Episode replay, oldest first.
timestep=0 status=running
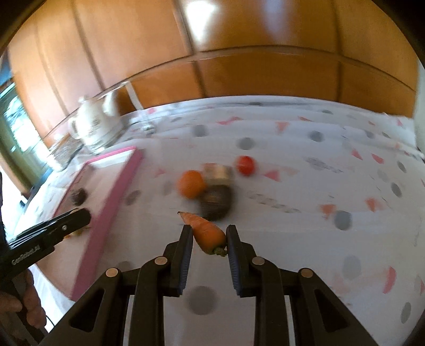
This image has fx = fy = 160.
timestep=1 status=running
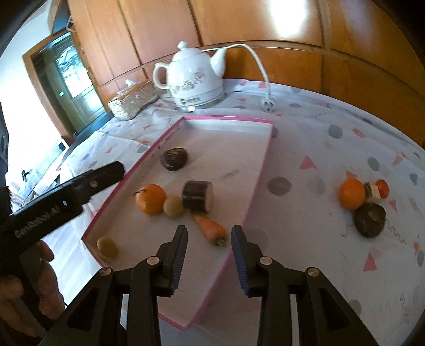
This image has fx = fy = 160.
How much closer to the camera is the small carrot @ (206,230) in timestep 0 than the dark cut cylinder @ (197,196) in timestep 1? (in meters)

0.056 m

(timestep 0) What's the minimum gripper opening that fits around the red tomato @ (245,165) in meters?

0.029 m

